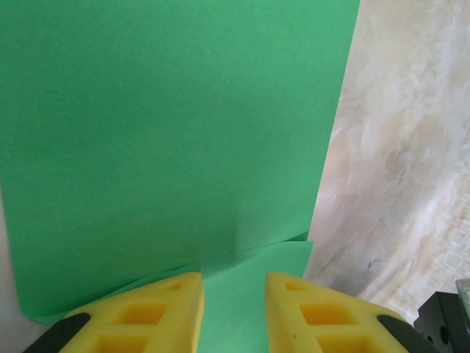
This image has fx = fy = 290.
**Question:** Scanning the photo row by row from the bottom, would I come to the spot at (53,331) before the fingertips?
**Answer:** Yes.

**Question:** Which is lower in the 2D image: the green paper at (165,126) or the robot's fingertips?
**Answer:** The robot's fingertips.

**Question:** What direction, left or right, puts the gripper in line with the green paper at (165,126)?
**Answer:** Left.

